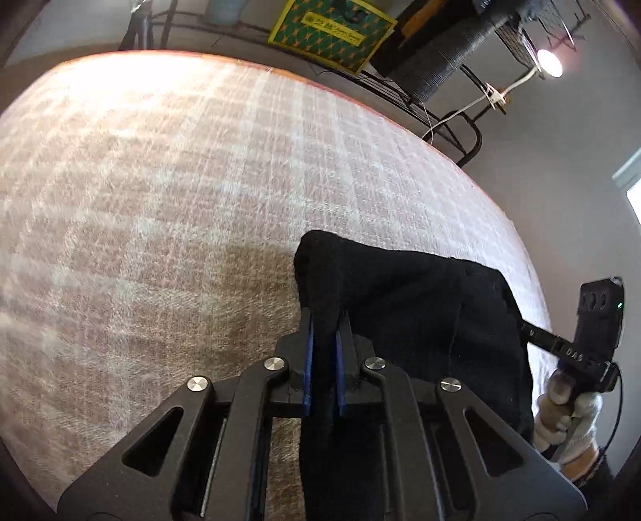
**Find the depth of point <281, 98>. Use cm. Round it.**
26

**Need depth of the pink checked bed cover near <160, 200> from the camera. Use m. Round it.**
0.13

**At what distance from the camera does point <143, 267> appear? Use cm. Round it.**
11

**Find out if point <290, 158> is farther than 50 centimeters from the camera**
No.

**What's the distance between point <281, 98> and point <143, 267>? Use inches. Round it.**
10

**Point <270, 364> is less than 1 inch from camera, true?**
No.

